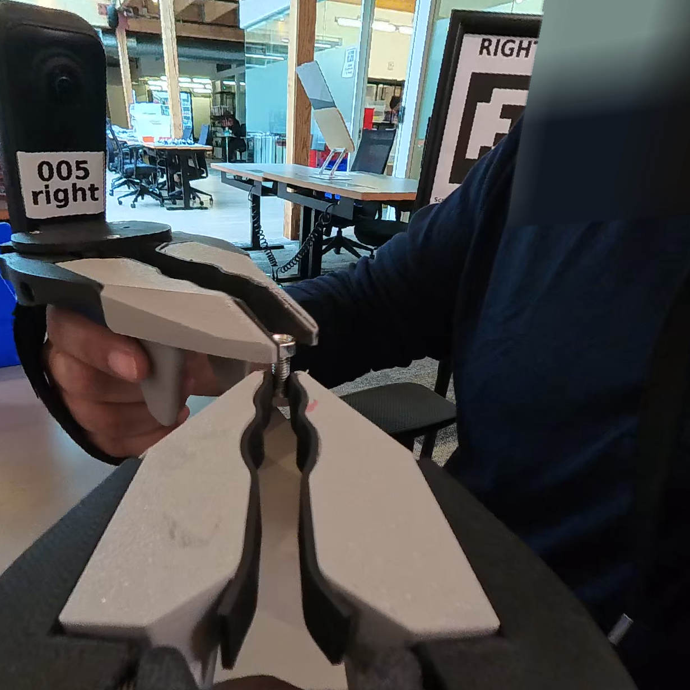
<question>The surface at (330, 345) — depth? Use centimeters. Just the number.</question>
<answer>39.9</answer>
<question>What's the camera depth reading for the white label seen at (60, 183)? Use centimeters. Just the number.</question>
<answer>20.9</answer>
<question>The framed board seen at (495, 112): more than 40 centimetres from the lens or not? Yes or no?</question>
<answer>Yes</answer>
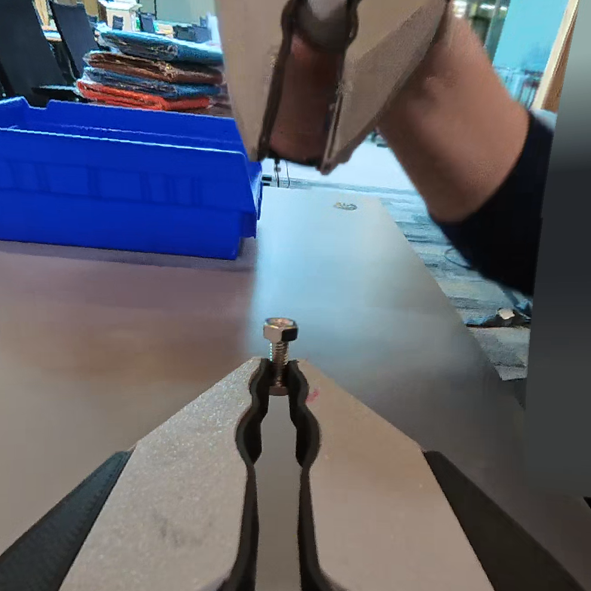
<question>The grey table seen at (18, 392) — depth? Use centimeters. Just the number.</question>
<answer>28.0</answer>
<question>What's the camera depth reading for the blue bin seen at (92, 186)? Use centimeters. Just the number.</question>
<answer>47.2</answer>
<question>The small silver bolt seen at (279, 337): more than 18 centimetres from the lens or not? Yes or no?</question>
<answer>No</answer>
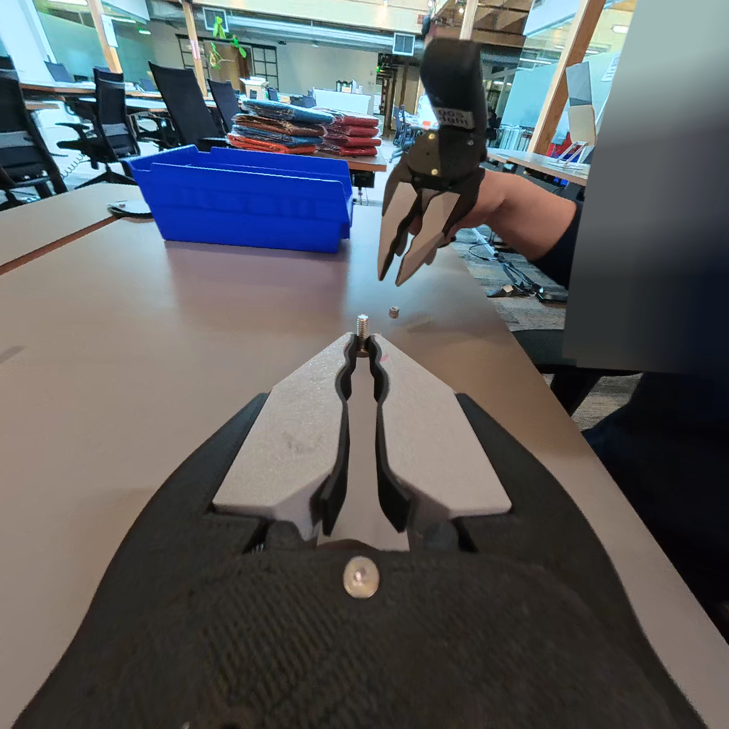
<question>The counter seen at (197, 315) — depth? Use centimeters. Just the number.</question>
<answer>31.9</answer>
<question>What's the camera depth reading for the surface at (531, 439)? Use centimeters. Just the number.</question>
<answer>23.1</answer>
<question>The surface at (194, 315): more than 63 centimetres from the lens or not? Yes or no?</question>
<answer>No</answer>
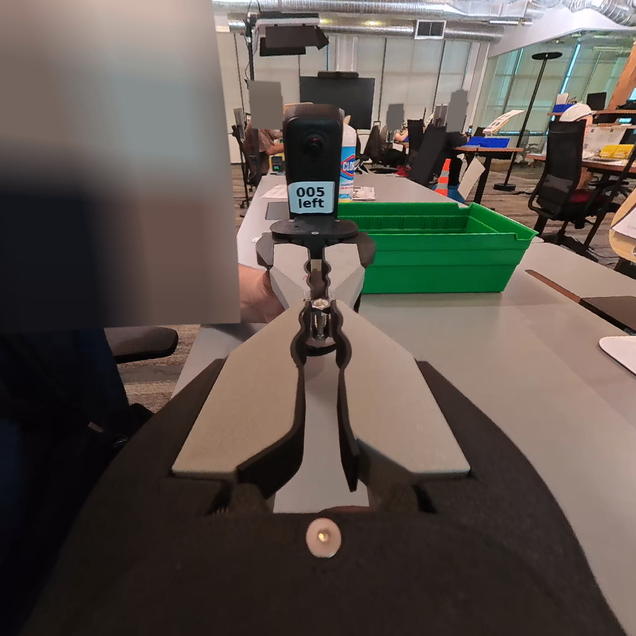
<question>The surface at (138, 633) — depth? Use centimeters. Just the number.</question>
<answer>3.8</answer>
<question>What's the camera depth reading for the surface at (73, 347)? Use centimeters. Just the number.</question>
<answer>29.1</answer>
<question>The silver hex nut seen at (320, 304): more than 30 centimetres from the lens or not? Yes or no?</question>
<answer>No</answer>
